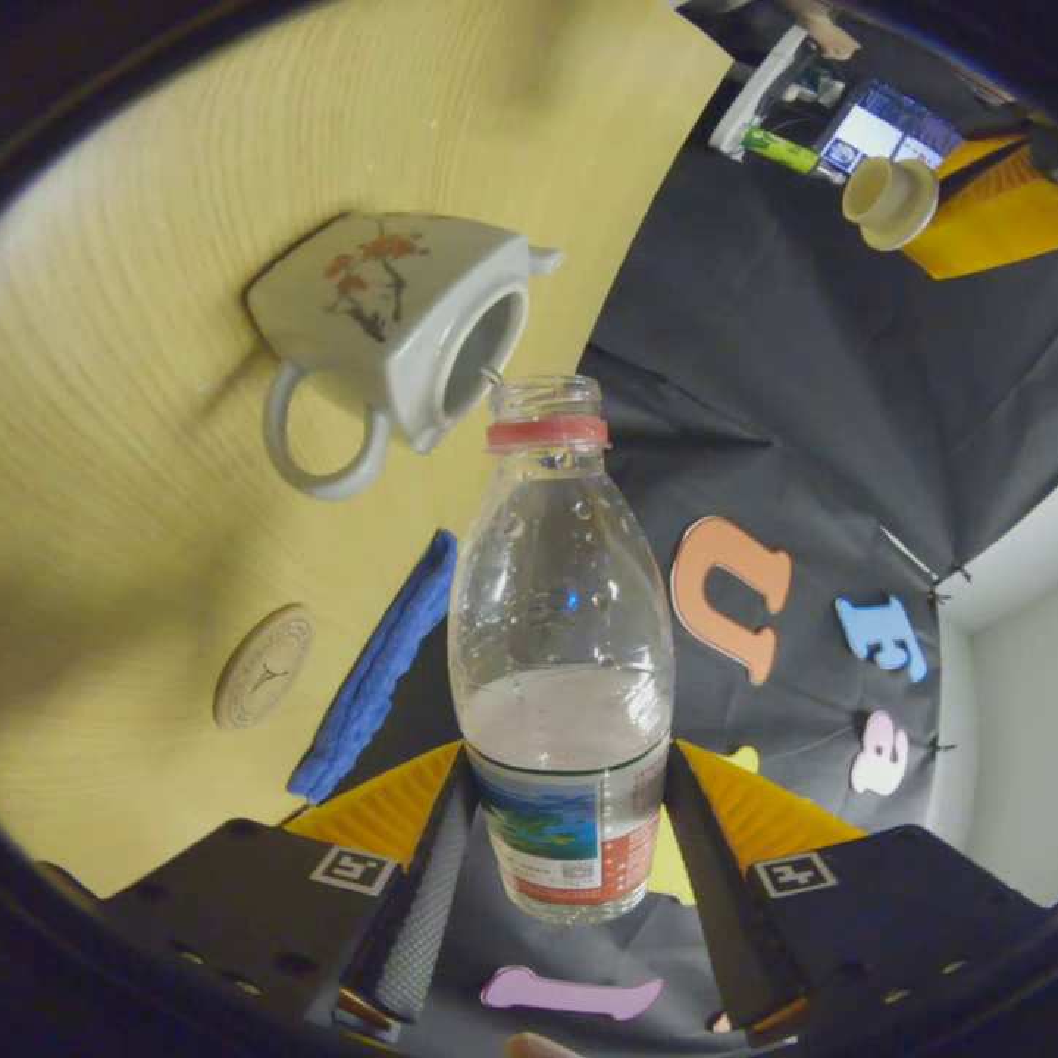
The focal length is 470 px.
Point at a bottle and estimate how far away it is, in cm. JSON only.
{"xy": [557, 597], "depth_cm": 10.3}
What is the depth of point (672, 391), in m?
1.19
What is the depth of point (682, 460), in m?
1.08
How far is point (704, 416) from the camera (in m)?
1.20
